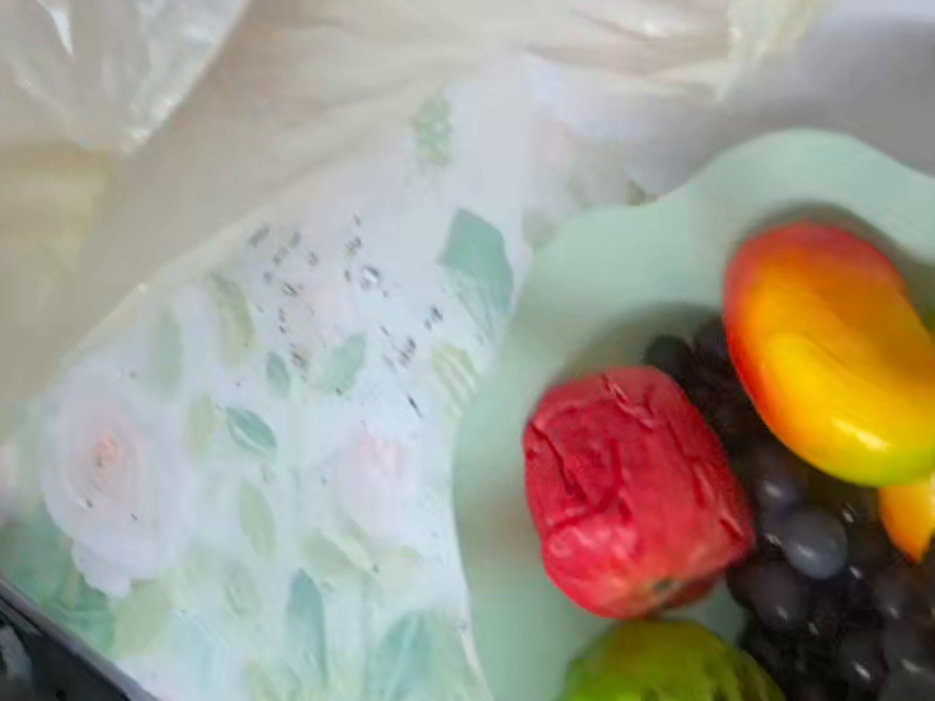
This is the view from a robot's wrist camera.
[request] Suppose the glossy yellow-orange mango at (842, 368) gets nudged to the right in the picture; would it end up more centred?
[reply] no
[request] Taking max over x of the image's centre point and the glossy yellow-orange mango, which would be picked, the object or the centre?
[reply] the object
